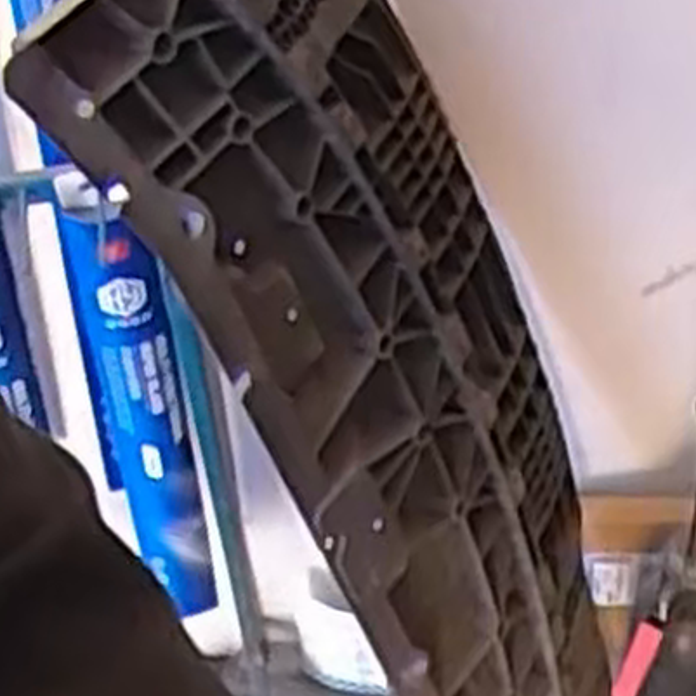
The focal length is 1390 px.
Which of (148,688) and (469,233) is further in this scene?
(469,233)

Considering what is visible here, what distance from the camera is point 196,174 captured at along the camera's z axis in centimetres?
98.8

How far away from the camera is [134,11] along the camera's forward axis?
916mm

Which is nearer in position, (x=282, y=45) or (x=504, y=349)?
(x=282, y=45)

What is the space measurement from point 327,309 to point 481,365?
0.232m

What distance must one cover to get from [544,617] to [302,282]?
53.3cm

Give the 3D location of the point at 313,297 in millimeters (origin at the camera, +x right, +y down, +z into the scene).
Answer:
(-27, -41, 1112)

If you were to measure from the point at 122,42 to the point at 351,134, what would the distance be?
0.232 meters

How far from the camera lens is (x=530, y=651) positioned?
1447 mm

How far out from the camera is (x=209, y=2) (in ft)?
3.142

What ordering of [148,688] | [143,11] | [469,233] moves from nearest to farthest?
[148,688]
[143,11]
[469,233]

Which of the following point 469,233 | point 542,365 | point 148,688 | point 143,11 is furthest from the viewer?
point 542,365

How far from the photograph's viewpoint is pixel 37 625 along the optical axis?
39.8 cm

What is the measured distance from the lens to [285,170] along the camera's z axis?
1.044m

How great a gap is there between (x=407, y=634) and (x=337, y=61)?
1.784 ft

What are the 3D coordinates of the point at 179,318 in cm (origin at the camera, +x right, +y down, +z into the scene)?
(-13.6, -2.5, 114.6)

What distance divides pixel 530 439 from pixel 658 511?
244 millimetres

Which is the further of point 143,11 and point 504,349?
point 504,349

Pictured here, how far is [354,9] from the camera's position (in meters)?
1.096

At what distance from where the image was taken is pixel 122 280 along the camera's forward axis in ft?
3.551

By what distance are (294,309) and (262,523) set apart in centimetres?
49.0

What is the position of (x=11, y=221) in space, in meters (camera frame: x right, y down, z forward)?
(-0.246, -0.094, 1.039)

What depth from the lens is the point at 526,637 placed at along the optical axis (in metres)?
1.440
